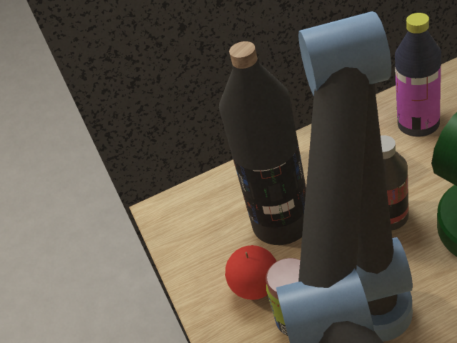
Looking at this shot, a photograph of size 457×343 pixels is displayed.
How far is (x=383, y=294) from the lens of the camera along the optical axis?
0.79 m

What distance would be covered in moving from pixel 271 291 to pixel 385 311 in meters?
0.14

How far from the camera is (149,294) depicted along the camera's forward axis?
2.07 metres

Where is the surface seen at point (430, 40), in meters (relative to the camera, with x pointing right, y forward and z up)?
(0.283, 0.968, 0.184)

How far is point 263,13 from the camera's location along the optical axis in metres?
1.20

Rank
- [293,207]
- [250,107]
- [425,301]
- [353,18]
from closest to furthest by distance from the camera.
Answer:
1. [353,18]
2. [250,107]
3. [425,301]
4. [293,207]

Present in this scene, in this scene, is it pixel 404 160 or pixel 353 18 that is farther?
pixel 404 160

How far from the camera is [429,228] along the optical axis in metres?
0.95

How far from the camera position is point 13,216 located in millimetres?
2425

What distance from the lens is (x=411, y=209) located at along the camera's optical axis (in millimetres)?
976

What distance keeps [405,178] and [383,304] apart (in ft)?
0.58

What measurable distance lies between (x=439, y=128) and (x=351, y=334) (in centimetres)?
59.9

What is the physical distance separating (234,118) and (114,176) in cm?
52.4

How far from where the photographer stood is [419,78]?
38.97 inches

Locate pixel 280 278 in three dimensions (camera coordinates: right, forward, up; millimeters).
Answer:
(62, 822, -127)

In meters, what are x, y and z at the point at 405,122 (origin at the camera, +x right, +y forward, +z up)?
(0.272, 1.064, 0.075)

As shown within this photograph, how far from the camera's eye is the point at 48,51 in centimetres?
312.5

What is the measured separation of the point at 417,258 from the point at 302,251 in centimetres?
37.1

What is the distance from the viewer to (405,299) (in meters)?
0.84

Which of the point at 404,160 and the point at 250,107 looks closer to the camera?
the point at 250,107

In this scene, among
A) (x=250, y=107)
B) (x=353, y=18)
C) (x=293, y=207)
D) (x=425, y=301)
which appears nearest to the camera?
(x=353, y=18)

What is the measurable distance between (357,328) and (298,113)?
85.6cm

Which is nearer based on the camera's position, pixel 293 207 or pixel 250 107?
pixel 250 107
